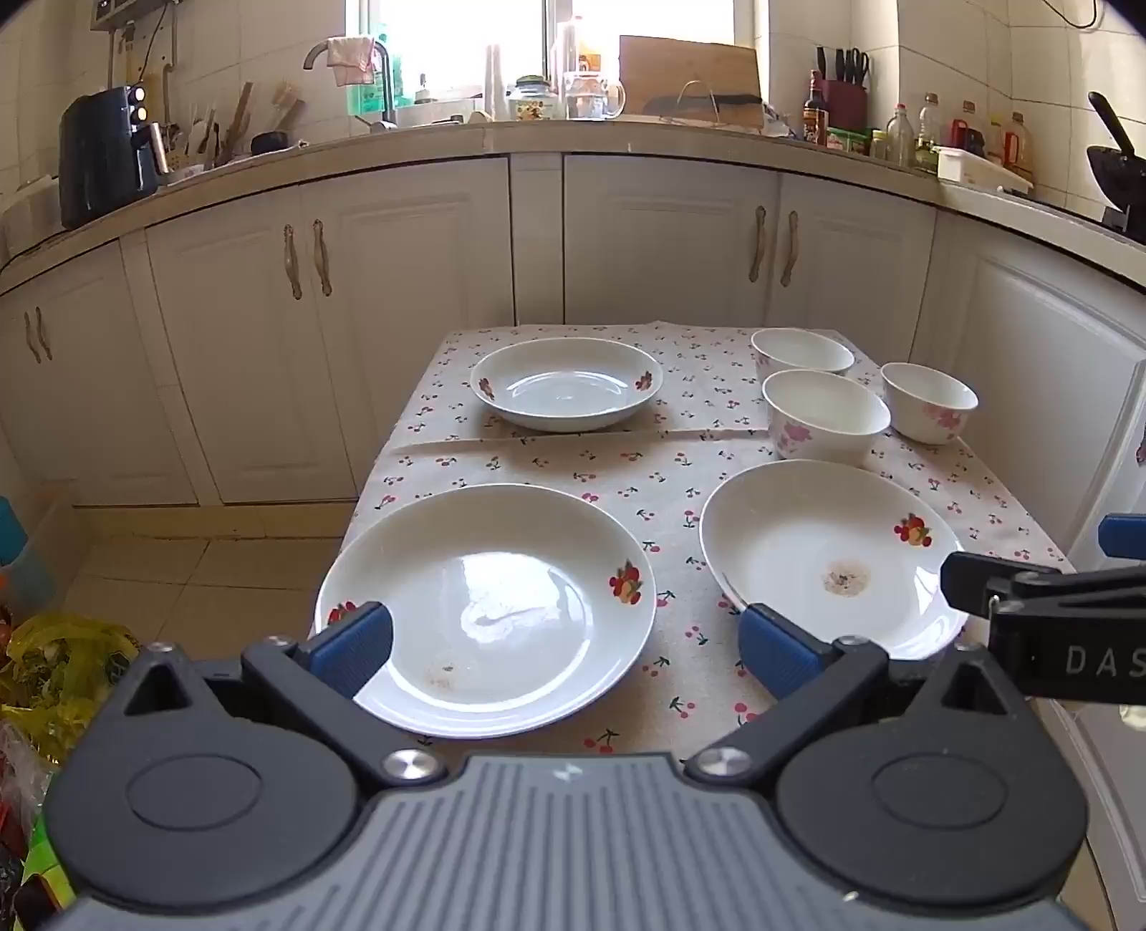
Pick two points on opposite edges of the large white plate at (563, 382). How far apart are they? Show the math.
True size ≈ 17.7 cm
Edges: (470, 384), (661, 384)
Size in pixels = 661 − 470 = 191 px
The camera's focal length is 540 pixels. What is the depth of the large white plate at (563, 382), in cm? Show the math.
Distance from the camera = focal length × true size ÷ size in pixels = 540 × 17.7 ÷ 191 = 50.0 cm
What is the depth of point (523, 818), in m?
0.051
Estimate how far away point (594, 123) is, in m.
0.686
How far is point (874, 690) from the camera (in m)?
0.079
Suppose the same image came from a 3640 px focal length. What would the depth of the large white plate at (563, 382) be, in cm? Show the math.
Distance from the camera = focal length × true size ÷ size in pixels = 3640 × 17.7 ÷ 191 = 337.3 cm
